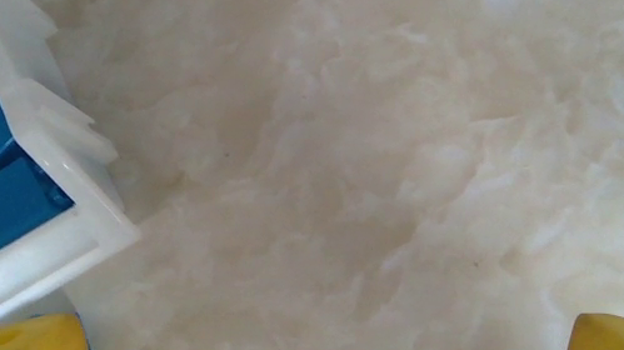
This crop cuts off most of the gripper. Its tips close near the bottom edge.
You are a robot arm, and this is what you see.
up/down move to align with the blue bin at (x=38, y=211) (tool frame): down by 0.047 metres
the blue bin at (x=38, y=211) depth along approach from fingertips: 0.119 metres
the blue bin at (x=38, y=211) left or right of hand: left
